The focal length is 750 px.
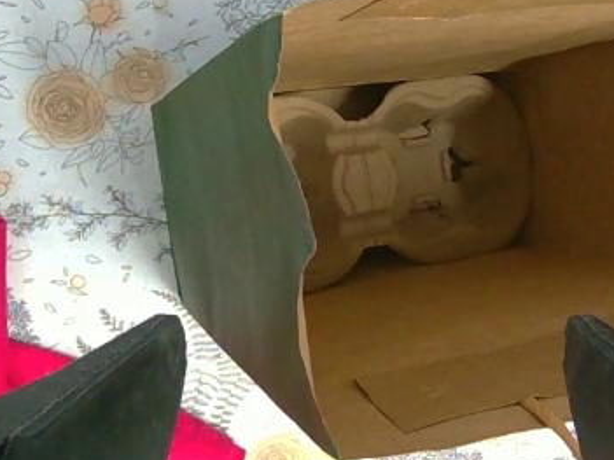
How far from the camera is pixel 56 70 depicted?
40.8 centimetres

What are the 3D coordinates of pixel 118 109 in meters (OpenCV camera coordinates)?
(-0.100, -0.065, 0.418)

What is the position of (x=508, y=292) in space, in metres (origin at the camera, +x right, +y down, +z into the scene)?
(0.091, 0.028, 0.330)

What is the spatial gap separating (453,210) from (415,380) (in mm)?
220

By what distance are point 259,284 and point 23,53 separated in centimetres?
25.1

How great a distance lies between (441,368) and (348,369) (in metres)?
0.032

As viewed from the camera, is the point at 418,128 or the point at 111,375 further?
the point at 418,128

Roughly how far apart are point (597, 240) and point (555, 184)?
4.6 cm

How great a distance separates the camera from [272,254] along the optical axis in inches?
7.89

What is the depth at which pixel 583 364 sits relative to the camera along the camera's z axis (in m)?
0.130

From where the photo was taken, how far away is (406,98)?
1.380 ft

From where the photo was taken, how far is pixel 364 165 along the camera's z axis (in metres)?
0.413

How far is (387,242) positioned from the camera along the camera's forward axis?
1.386 feet

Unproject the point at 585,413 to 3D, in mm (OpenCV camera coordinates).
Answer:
(49, 33, 129)

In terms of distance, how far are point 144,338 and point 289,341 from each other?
0.219ft

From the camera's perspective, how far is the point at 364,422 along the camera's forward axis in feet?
0.662

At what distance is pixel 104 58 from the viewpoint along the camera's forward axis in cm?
41.4

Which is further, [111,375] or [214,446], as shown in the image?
[214,446]

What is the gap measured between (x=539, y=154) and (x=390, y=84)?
9.7 centimetres

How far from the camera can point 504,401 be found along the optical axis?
0.208m
